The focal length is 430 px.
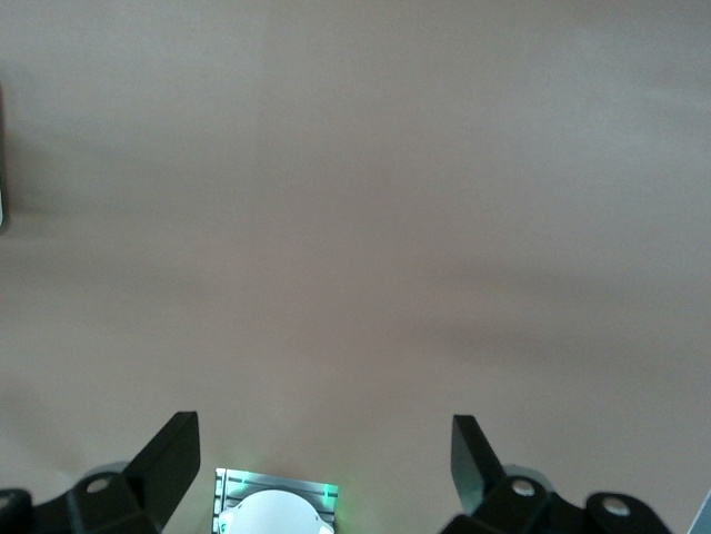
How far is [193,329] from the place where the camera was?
0.604m

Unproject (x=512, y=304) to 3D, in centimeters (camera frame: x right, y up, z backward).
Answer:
(20.9, -4.8, -58.1)

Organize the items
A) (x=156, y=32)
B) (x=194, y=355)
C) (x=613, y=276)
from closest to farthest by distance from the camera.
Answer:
(x=156, y=32) < (x=613, y=276) < (x=194, y=355)

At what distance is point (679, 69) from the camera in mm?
493

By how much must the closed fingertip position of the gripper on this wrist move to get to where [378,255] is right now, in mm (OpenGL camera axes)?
(37, 77, -401)

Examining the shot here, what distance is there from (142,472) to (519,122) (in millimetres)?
525

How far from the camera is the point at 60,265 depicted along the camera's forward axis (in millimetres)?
580

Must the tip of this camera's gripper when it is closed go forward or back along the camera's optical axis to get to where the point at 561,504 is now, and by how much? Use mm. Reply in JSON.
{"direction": "back", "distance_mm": 58}

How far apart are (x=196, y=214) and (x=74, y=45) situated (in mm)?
235

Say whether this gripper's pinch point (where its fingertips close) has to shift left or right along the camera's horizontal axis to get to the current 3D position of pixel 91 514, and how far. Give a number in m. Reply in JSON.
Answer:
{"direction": "left", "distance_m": 0.049}

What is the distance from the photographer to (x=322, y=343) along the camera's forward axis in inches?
23.80

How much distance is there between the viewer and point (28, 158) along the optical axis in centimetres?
53.9

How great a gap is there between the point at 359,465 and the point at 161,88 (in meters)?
0.593

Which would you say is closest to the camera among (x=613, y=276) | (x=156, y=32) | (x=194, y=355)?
(x=156, y=32)

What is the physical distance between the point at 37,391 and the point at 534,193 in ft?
2.504

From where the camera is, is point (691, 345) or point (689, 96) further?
point (691, 345)

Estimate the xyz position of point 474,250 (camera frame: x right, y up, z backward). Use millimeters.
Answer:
(152, 23, -561)

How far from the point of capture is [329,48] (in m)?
0.495

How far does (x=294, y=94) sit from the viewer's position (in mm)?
510

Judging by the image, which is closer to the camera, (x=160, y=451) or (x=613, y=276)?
(x=160, y=451)

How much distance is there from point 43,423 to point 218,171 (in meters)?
0.488

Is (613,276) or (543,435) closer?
(613,276)

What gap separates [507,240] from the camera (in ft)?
1.823

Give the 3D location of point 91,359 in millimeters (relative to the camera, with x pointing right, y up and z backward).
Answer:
(-389, -133, -622)

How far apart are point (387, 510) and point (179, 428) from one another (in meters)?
0.657

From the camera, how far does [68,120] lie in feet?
1.723

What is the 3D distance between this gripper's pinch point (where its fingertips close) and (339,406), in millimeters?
492
